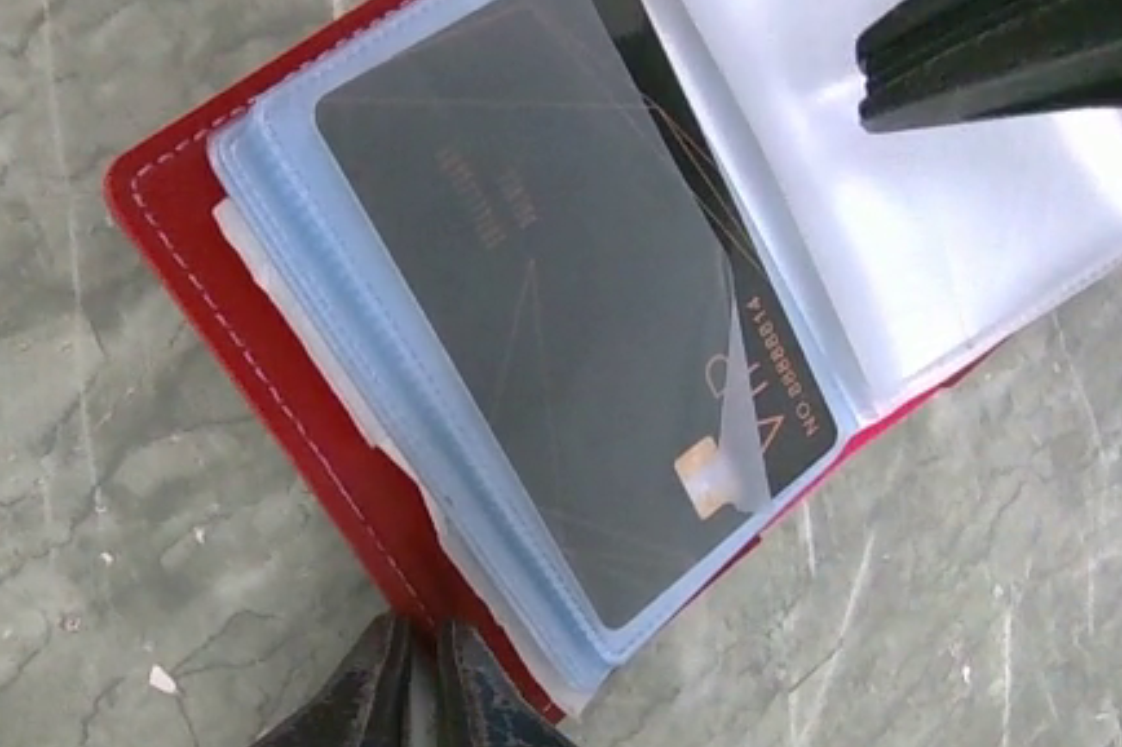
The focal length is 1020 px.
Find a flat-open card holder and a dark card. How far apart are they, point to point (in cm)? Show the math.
Flat-open card holder: pixel (554, 254), depth ≈ 14.3 cm
Dark card: pixel (526, 158), depth ≈ 14.0 cm
Offset in the image plane ≈ 1.3 cm
Depth offset = 14.3 − 14.0 = 0.3 cm
Distance = √(offset in the image plane² + depth offset²) = √(1.3² + 0.3²) = 1.3 cm
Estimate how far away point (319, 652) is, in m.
0.15
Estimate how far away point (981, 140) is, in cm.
15.8
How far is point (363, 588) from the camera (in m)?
0.15
